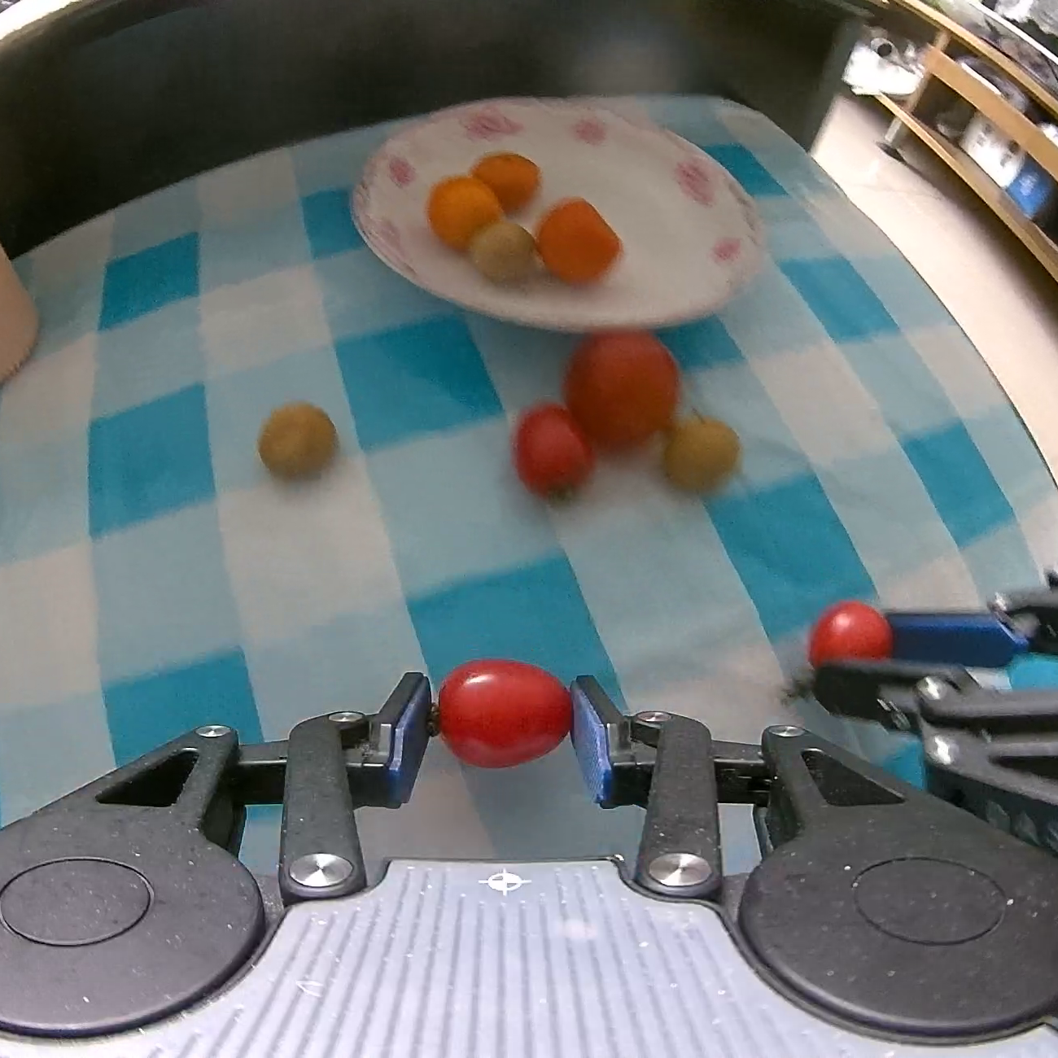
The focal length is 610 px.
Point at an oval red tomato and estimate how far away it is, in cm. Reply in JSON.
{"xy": [503, 714], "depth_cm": 13.6}
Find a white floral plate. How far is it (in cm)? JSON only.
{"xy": [688, 225], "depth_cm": 25.9}
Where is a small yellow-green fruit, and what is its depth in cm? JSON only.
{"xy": [299, 439], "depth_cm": 19.4}
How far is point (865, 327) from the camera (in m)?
0.26
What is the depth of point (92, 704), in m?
0.17
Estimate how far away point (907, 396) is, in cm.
24.3
